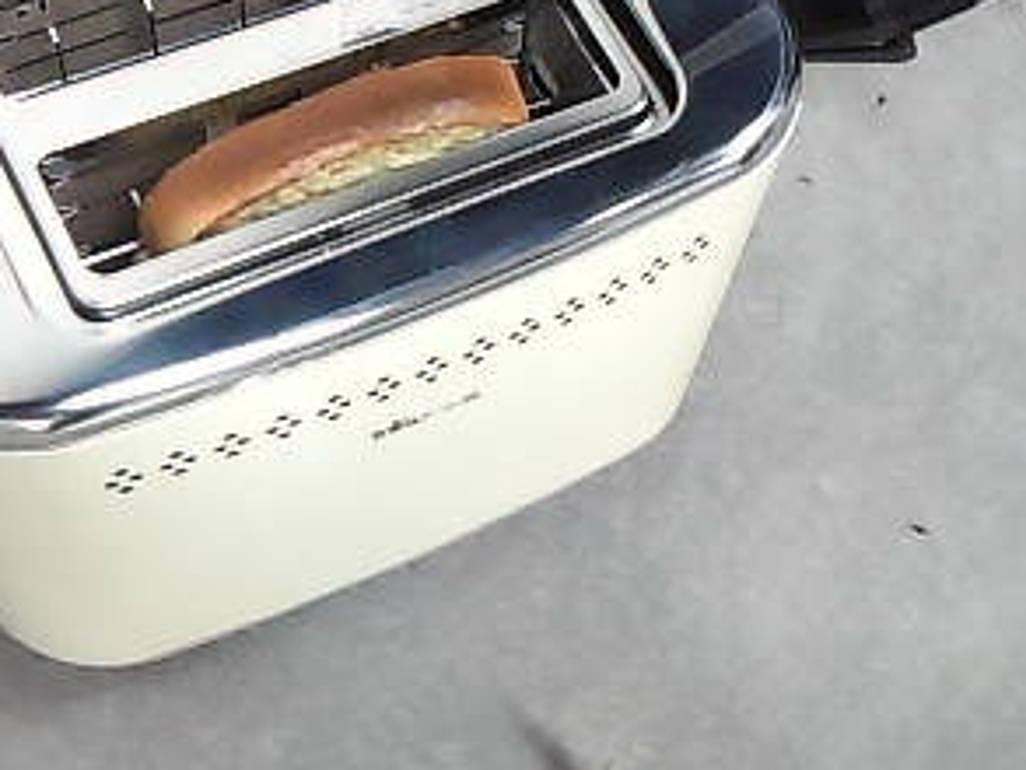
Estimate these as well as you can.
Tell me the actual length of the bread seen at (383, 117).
4 inches
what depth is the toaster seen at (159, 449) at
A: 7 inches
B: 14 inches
B
